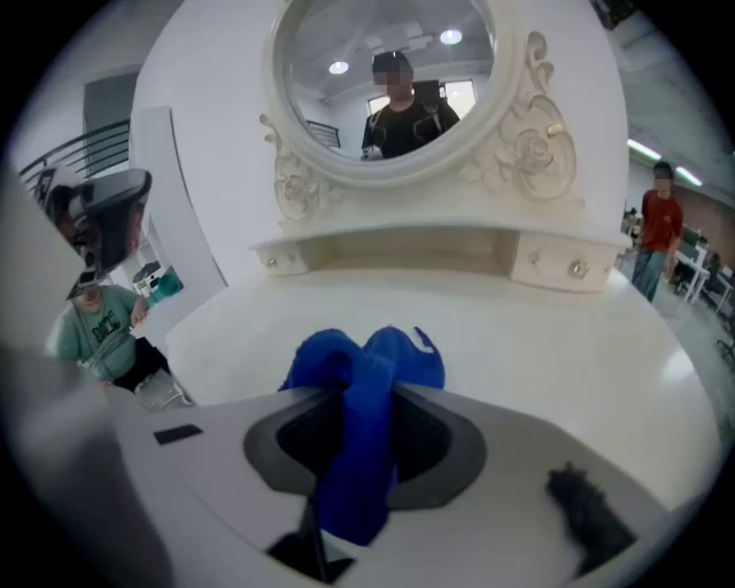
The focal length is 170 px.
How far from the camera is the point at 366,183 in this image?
1.000 ft

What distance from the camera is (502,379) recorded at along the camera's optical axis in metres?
0.114

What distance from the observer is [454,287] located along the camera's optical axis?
230 mm

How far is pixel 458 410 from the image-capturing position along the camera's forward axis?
6.3cm

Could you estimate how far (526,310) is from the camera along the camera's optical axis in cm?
16.4

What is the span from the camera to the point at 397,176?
27.6cm

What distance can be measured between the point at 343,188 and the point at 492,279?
0.336 m

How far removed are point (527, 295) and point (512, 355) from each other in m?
0.110

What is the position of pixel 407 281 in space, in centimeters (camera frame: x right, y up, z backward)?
(5.6, 2.2, -26.5)

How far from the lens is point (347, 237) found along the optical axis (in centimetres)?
40.3

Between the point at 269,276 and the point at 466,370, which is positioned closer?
the point at 466,370

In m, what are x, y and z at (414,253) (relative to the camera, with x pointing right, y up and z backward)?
(0.091, 0.091, -0.353)

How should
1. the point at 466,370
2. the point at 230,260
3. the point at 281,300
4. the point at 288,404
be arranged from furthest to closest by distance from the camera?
the point at 230,260 > the point at 281,300 > the point at 466,370 > the point at 288,404

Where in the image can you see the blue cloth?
(364, 403)

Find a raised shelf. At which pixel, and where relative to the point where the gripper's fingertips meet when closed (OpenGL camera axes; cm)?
(425, 247), offset (12.0, 15.4, -23.6)

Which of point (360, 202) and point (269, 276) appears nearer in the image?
point (360, 202)

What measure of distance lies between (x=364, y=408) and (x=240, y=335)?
24.6 cm

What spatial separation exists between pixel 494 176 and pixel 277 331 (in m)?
0.422

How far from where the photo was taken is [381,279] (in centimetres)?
28.7
